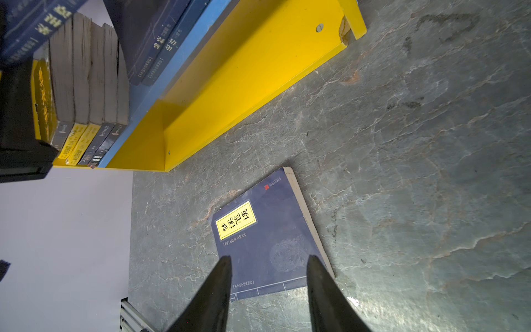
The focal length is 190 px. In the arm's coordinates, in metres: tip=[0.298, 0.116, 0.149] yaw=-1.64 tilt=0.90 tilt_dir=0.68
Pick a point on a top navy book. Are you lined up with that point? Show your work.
Top navy book: pixel (144, 21)
Where the gripper would land if lowered vertically: (350, 224)
Error right in the image ≈ -0.114 m
Error up in the image ≈ 0.177 m
Image right, in the arm's axes = (cos(yaw), sin(yaw)) = (cos(-1.64), sin(-1.64)) = (-0.069, -0.998)
Image up, in the arm's axes = (-sin(yaw), cos(yaw)) = (0.998, -0.069)
Move = error right × image right + error up × image up = -0.114 × (-0.069, -0.998) + 0.177 × (0.998, -0.069) = (0.185, 0.102) m
Goal = tip + move = (0.298, 0.116) + (0.185, 0.102) = (0.483, 0.218) m
Length of the move = √(0.185² + 0.102²) = 0.211 m
Lined up (within 0.02 m)? 0.211 ≥ 0.02, so no
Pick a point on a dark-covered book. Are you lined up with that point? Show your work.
Dark-covered book: pixel (264, 231)
Where the gripper would land if lowered vertically: (350, 224)
Error right in the image ≈ -0.113 m
Error up in the image ≈ -0.018 m
Image right, in the arm's axes = (cos(yaw), sin(yaw)) = (cos(-1.64), sin(-1.64)) = (-0.069, -0.998)
Image up, in the arm's axes = (-sin(yaw), cos(yaw)) = (0.998, -0.069)
Move = error right × image right + error up × image up = -0.113 × (-0.069, -0.998) + (-0.018) × (0.998, -0.069) = (-0.010, 0.114) m
Goal = tip + move = (0.298, 0.116) + (-0.010, 0.114) = (0.288, 0.230) m
Length of the move = √((-0.010)² + 0.114²) = 0.114 m
Lined up (within 0.02 m)? 0.114 ≥ 0.02, so no
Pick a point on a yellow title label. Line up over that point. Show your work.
Yellow title label: pixel (91, 130)
Where the gripper would land if lowered vertically: (350, 224)
Error right in the image ≈ -0.269 m
Error up in the image ≈ 0.110 m
Image right, in the arm's axes = (cos(yaw), sin(yaw)) = (cos(-1.64), sin(-1.64)) = (-0.069, -0.998)
Image up, in the arm's axes = (-sin(yaw), cos(yaw)) = (0.998, -0.069)
Move = error right × image right + error up × image up = -0.269 × (-0.069, -0.998) + 0.110 × (0.998, -0.069) = (0.128, 0.261) m
Goal = tip + move = (0.298, 0.116) + (0.128, 0.261) = (0.426, 0.377) m
Length of the move = √(0.128² + 0.261²) = 0.291 m
Lined up before moving (within 0.02 m)? 0.291 ≥ 0.02, so no
